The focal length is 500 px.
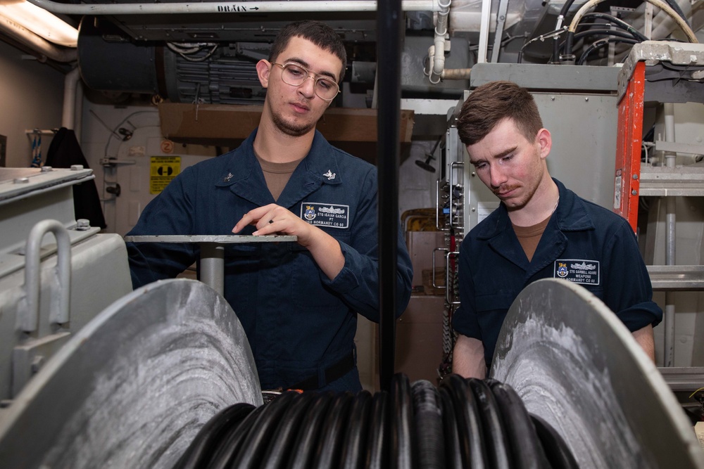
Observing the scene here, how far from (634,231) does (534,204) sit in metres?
0.67

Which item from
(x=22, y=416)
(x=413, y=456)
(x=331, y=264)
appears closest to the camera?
(x=22, y=416)

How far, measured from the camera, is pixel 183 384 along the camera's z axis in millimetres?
732

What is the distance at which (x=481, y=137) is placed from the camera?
156cm

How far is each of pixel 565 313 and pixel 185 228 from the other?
1.13 m

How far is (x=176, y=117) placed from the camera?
327 centimetres

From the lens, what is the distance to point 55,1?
2500 mm

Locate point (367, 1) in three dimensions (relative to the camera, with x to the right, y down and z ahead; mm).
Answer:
(69, -1057, 2250)

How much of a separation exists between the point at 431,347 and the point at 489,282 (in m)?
1.74

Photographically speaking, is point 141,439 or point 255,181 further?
point 255,181

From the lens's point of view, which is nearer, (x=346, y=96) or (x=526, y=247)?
(x=526, y=247)

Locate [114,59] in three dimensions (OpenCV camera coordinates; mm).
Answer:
(-1597, -1179, 3334)

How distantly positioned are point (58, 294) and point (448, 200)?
7.72ft

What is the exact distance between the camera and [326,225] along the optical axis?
147 cm

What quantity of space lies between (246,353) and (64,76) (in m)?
4.29

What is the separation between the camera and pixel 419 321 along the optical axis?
327 centimetres

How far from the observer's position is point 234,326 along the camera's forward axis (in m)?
0.88

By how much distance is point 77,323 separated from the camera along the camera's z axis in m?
0.73

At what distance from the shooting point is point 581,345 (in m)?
0.63

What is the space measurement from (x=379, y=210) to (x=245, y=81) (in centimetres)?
316

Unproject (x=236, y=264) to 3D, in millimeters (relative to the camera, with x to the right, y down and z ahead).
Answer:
(-340, 87, 1465)

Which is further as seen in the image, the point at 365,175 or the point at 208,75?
the point at 208,75

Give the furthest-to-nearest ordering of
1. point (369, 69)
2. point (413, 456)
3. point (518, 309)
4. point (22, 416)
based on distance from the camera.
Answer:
point (369, 69) > point (518, 309) > point (413, 456) > point (22, 416)
